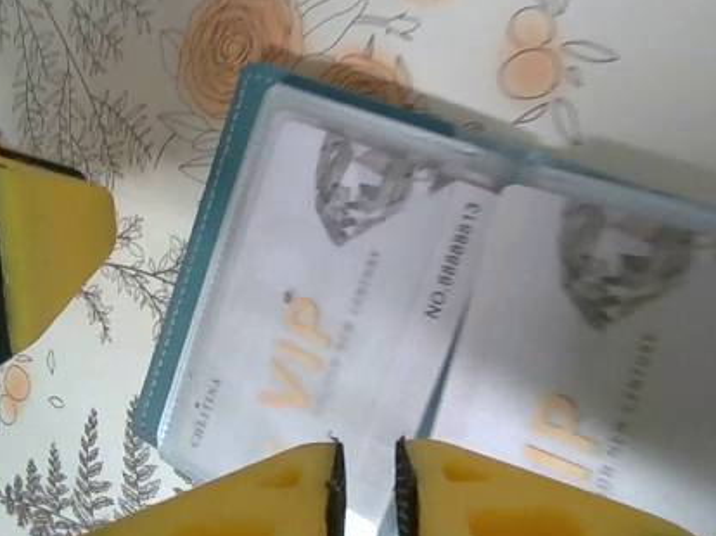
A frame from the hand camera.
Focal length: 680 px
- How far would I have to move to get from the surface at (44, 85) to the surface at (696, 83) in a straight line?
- I'd say 0.191 meters.
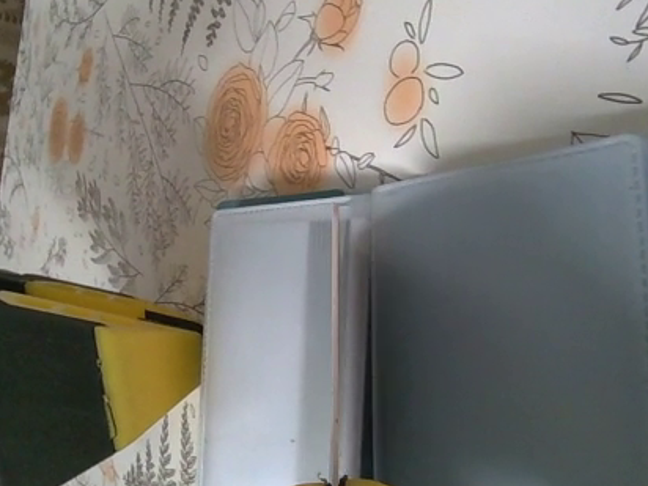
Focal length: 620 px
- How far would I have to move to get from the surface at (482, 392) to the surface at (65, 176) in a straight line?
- I'd say 0.312 meters.
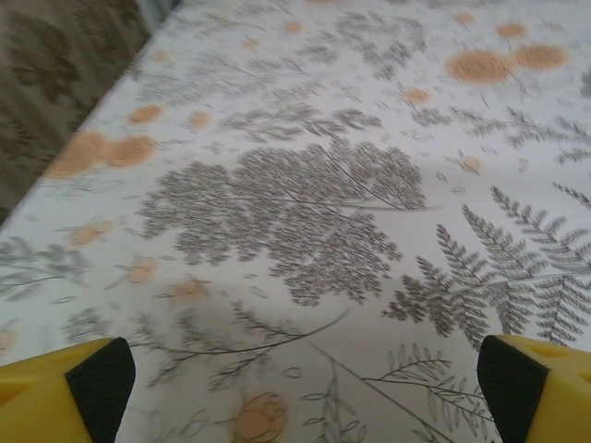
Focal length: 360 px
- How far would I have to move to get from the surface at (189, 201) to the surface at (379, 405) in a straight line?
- I'd say 0.141 meters.
